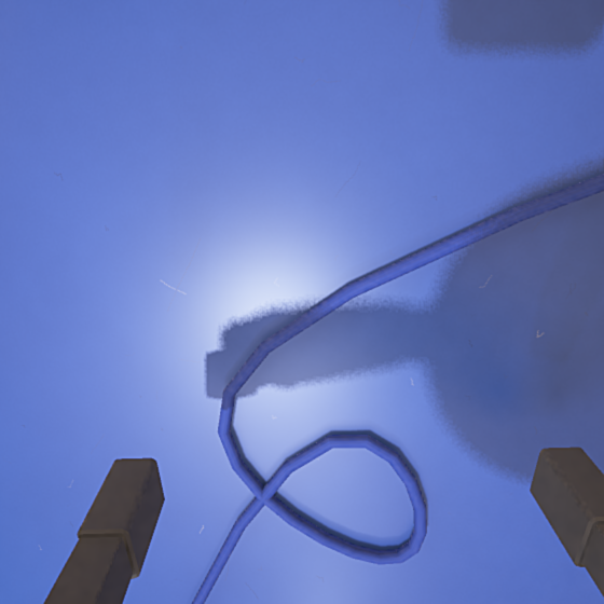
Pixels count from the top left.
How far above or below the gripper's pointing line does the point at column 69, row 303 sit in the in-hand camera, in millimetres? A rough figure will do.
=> up by 24
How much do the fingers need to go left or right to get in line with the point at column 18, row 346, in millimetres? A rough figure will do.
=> left by 102
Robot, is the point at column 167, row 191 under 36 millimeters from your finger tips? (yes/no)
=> No
